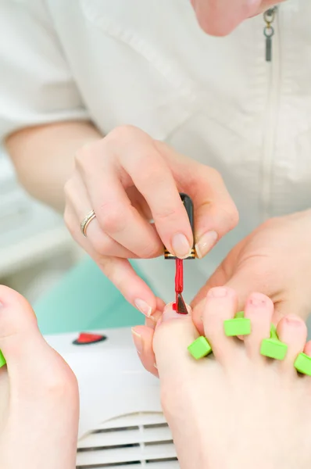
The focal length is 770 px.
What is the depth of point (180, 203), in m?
0.573
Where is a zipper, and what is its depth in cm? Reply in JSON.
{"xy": [271, 107], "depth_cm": 65.0}
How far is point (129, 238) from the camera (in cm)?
59.1
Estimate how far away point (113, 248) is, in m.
0.615
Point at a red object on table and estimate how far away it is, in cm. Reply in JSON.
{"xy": [88, 338], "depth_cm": 65.9}
